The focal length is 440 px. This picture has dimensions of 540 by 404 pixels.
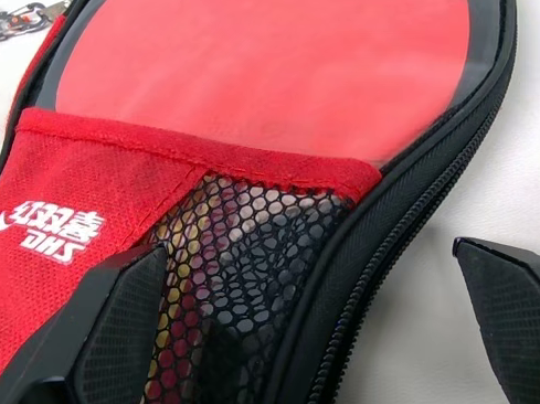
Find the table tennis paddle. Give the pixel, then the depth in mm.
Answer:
[273,54], 141 mm

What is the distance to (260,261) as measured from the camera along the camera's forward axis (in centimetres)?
9.7

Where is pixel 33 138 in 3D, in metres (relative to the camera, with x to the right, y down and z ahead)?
(-0.080, -0.021, 0.146)

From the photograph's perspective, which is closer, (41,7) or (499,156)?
(499,156)

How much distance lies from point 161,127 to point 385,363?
9.1 centimetres

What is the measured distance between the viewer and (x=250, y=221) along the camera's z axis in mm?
103

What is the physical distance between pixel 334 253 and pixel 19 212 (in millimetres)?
94

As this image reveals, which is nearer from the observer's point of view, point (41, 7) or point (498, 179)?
point (498, 179)

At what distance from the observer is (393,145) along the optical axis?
11.0 centimetres

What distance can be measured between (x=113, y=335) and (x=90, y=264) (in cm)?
5.0

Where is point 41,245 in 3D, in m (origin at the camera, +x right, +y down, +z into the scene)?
(-0.063, 0.012, 0.117)

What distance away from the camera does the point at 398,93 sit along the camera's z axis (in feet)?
0.39

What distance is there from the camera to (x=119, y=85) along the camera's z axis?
15.8 centimetres

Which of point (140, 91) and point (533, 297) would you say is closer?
point (533, 297)

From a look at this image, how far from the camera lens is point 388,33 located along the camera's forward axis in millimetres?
129

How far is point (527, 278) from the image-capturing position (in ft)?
0.24

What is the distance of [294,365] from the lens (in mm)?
86

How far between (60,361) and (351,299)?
0.06 m
